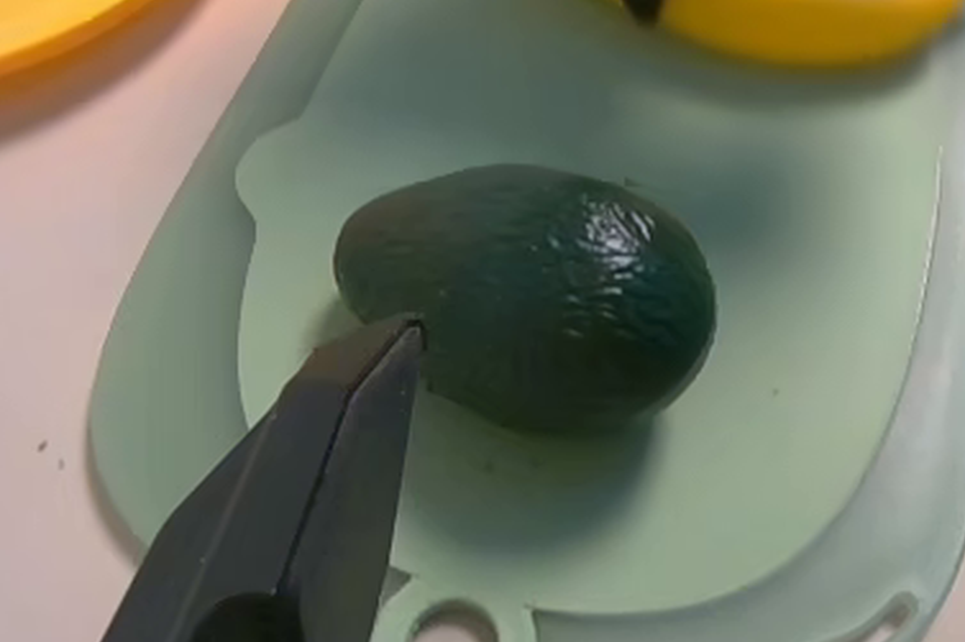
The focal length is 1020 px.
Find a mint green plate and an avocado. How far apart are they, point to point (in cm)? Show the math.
Mint green plate: pixel (689, 566), depth ≈ 23.2 cm
Avocado: pixel (559, 290), depth ≈ 20.4 cm
Difference across the image ≈ 6.8 cm
Depth difference = 23.2 - 20.4 = 2.8 cm
Distance = sqrt(difference across the image^2 + depth difference^2) = sqrt(6.8^2 + 2.8^2) = 7.4 cm
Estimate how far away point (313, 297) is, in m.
0.270
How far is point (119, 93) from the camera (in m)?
0.309
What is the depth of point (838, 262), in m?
0.274
